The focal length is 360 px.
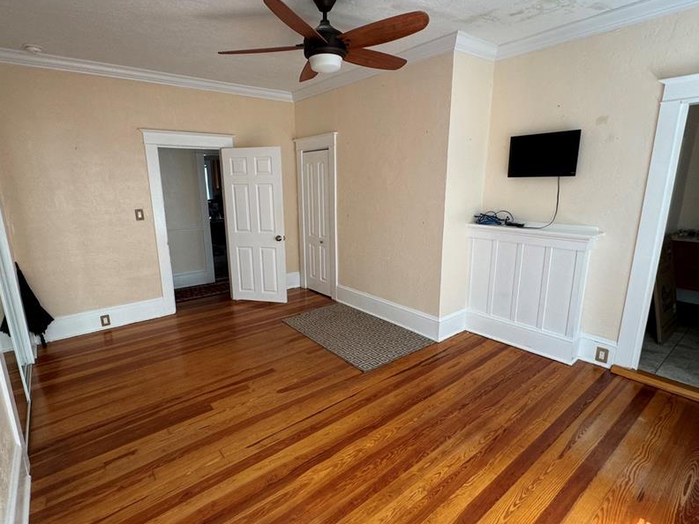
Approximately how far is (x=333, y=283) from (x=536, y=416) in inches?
110

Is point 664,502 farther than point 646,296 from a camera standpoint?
No

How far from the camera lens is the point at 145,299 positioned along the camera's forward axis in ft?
13.0

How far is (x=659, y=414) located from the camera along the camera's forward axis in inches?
98.0

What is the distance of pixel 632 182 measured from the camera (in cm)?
274

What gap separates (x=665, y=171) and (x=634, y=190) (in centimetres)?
21

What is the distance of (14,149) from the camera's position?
3048mm

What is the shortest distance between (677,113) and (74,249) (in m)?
5.11

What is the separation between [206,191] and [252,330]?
273cm

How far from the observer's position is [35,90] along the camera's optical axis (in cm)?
308

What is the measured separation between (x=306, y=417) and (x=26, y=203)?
10.6 ft

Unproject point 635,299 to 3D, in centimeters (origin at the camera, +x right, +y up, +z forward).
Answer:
(215, -28, 282)

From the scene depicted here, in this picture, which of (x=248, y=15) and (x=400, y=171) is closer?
(x=248, y=15)

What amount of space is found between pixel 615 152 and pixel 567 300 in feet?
3.90

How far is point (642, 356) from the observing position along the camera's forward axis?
10.5 feet

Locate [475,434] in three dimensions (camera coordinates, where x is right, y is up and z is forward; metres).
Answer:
(0.77, -1.08, 2.27)

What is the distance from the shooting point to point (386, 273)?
393 centimetres

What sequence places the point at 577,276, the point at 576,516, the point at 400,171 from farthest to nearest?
the point at 400,171, the point at 577,276, the point at 576,516

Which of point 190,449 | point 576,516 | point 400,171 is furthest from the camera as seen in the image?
point 400,171

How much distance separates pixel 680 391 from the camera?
8.82 ft

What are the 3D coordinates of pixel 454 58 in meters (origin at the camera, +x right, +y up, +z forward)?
(0.86, 1.68, 3.01)

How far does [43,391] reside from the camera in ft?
8.60

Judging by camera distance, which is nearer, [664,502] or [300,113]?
[664,502]
